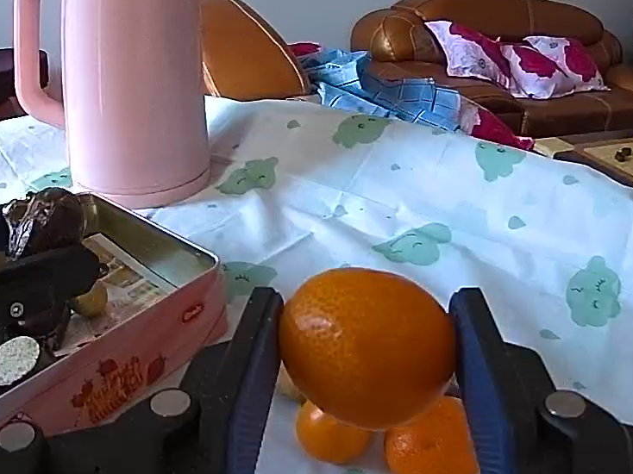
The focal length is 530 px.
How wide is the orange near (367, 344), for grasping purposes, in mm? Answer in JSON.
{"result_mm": 38}
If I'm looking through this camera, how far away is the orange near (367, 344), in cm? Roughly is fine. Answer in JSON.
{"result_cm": 10}
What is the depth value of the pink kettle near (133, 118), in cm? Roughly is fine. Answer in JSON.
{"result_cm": 42}
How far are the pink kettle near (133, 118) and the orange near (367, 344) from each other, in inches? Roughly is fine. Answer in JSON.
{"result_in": 15}
